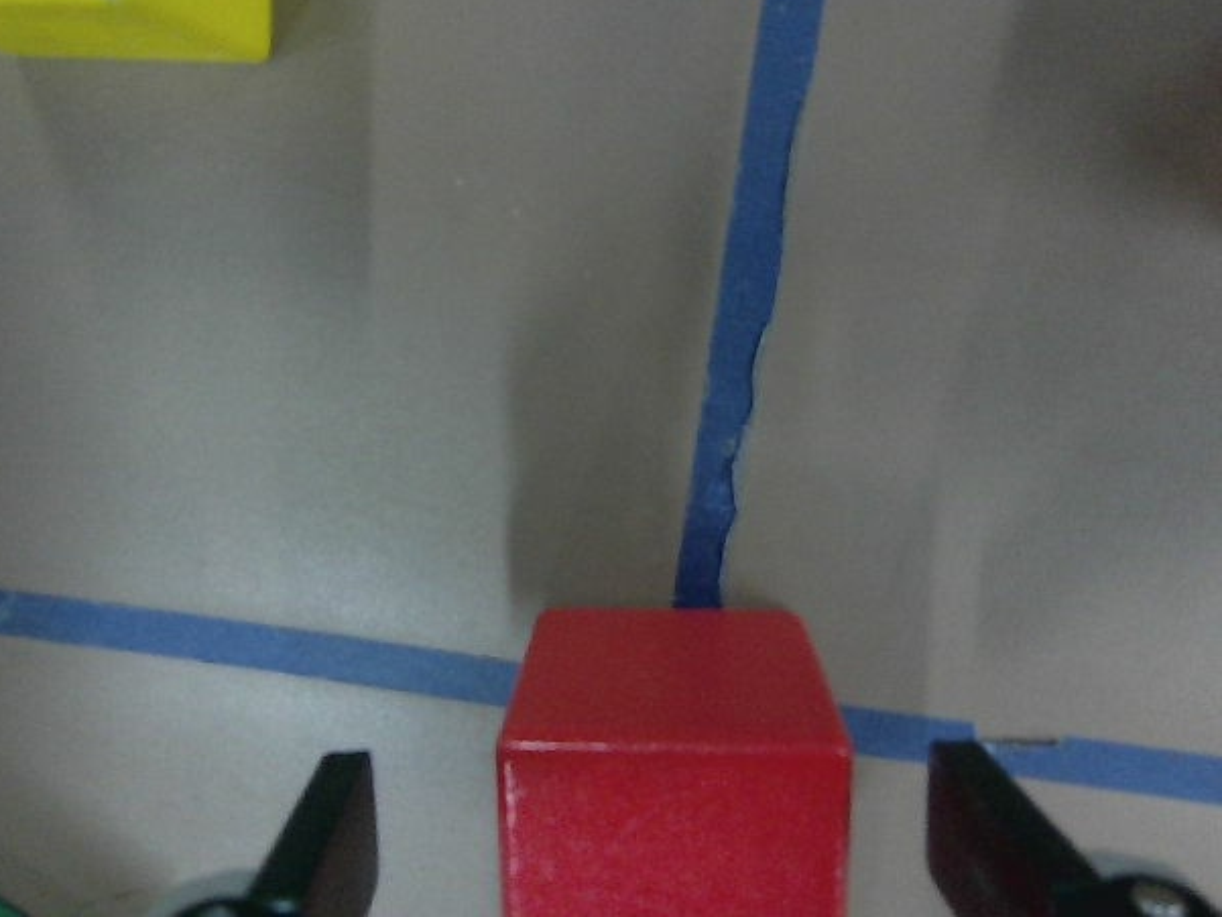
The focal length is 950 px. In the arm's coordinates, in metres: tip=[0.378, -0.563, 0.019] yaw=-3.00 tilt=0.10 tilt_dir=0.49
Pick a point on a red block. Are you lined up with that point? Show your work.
Red block: pixel (678, 749)
Where the gripper would land: (645, 769)
Gap right in the picture ~ 0.006 m
Gap up in the picture ~ 0.017 m
Picture right, in the arm's axes = (cos(yaw), sin(yaw)) = (cos(-3.00), sin(-3.00)) = (-0.990, -0.141)
Picture up, in the arm's axes = (-sin(yaw), cos(yaw)) = (0.141, -0.990)
Move = gap right * picture right + gap up * picture up = 0.006 * (-0.990, -0.141) + 0.017 * (0.141, -0.990) = (-0.004, -0.018) m
Target = tip + move = (0.378, -0.563) + (-0.004, -0.018) = (0.374, -0.581) m
Length of the move = sqrt((-0.004)**2 + (-0.018)**2) = 0.018 m
Lined up (within 0.02 m)? 0.018 < 0.02, so yes
